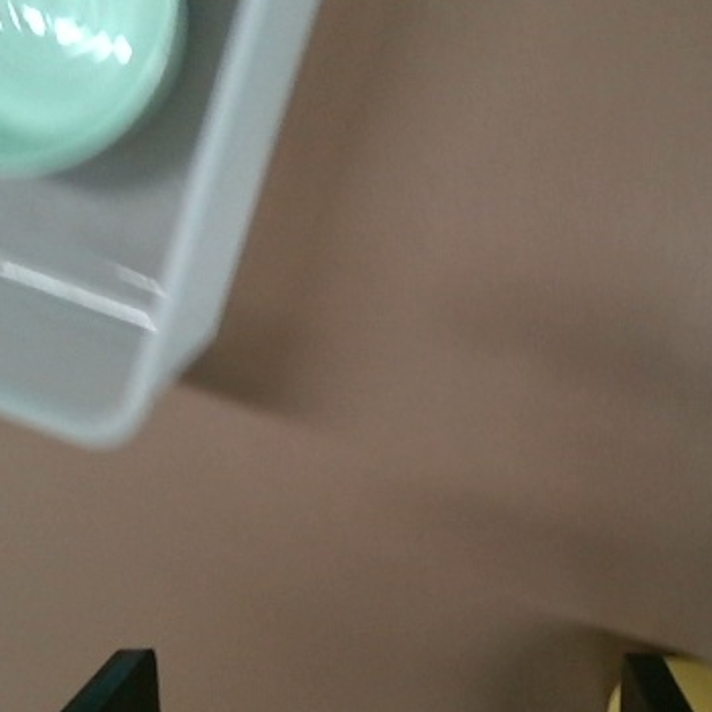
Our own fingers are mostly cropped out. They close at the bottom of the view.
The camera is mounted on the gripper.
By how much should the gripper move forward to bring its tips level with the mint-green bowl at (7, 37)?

14 cm

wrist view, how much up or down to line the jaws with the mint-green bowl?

up: 19 cm

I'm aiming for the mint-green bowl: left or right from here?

left

